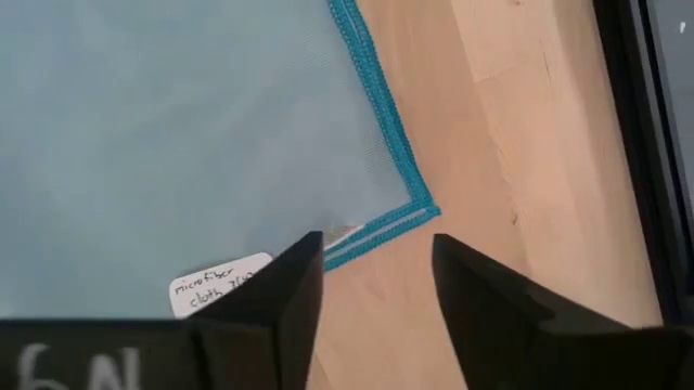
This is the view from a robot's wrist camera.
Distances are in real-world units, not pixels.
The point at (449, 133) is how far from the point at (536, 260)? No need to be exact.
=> Around 11 centimeters, point to point.
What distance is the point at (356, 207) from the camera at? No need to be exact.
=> It's roughly 19 centimeters from the lens.
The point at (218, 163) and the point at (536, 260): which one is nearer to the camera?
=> It looks like the point at (218, 163) is nearer.
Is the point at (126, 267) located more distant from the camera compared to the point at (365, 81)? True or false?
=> false
